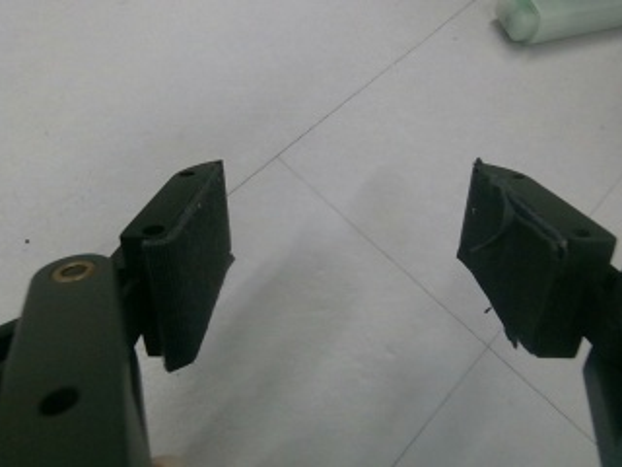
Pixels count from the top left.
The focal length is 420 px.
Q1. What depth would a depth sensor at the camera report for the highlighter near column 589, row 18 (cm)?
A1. 16.7 centimeters

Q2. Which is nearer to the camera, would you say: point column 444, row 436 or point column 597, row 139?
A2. point column 444, row 436

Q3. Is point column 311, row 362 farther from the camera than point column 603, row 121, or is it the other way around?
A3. point column 603, row 121

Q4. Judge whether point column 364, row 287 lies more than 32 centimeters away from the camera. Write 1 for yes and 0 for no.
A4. 0

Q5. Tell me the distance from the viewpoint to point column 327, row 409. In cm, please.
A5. 11.8 centimeters

